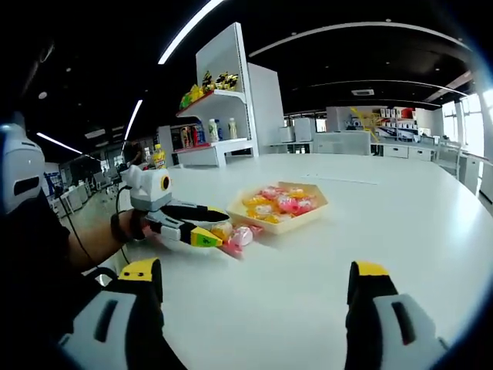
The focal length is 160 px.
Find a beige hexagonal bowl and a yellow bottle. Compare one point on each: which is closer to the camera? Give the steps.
Beige hexagonal bowl: pixel (242, 217), depth ~ 28.2 cm
Yellow bottle: pixel (159, 156), depth ~ 69.2 cm
Compare the depths: 28.2 < 69.2
Answer: beige hexagonal bowl
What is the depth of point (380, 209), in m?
0.268
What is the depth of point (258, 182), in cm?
58.7
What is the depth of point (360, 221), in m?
0.248
